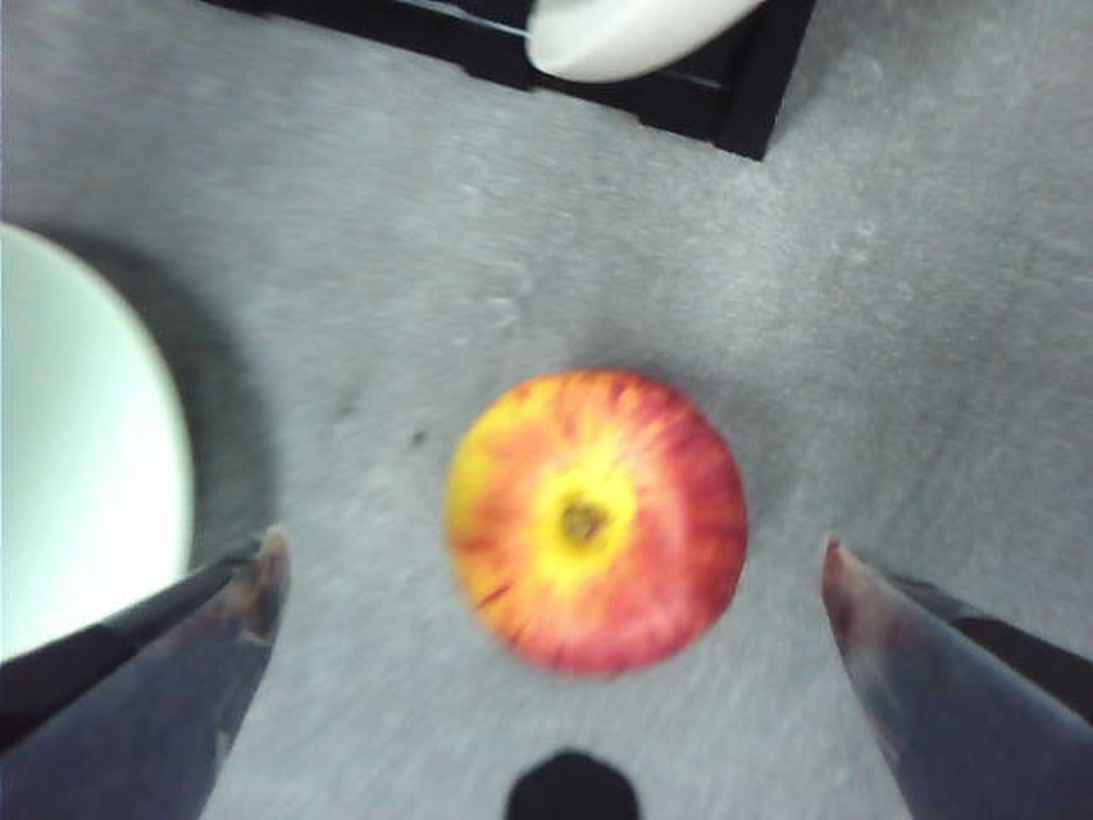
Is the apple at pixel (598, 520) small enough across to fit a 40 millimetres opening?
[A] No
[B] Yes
[A]
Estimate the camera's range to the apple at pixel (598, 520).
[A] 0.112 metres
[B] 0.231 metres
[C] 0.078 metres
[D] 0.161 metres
[D]
